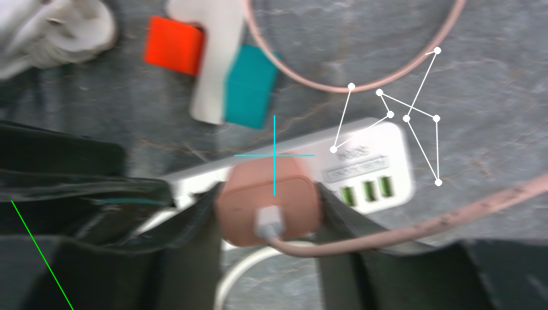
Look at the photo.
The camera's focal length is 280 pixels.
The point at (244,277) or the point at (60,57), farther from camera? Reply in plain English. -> The point at (244,277) is further away.
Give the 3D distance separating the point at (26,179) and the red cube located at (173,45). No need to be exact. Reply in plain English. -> Just about 94 millimetres.
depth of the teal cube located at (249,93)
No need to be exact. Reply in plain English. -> Around 159 millimetres.
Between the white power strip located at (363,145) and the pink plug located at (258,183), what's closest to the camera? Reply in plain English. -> The pink plug is nearer the lens.
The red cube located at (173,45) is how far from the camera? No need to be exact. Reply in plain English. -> 152 millimetres from the camera.
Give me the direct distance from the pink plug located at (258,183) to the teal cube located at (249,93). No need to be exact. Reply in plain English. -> Around 66 millimetres.
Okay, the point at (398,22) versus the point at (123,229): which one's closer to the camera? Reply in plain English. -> Closer: the point at (123,229)
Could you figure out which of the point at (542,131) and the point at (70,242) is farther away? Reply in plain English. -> It would be the point at (542,131).
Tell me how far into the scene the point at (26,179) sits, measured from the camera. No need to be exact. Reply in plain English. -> Its depth is about 95 millimetres.
